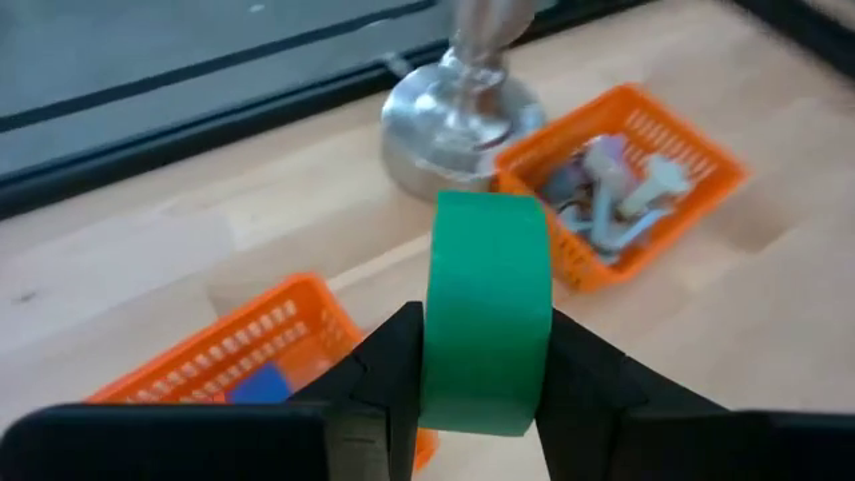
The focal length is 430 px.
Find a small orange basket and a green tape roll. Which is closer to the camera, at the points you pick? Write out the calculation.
Small orange basket: pixel (624, 112), depth: about 35.1 cm
Green tape roll: pixel (488, 315), depth: about 8.2 cm
Compare the depths: 8.2 < 35.1
Answer: green tape roll
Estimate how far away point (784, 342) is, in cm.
30.5
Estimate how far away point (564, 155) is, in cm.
33.8
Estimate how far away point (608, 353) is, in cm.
7.6
